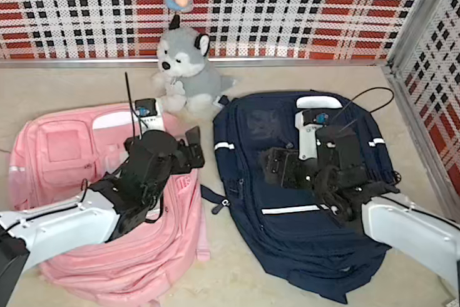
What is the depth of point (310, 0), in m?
1.155
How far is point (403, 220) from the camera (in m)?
0.576
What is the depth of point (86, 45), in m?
1.265
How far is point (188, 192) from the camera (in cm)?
94.3
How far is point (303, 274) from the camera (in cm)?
84.1
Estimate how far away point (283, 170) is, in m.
0.817
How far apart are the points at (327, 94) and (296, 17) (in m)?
0.232
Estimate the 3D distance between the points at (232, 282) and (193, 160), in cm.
25.8
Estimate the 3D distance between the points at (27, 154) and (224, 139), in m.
0.432
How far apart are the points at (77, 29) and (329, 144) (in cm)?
75.3
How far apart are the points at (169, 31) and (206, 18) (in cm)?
21.6
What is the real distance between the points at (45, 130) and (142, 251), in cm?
34.1
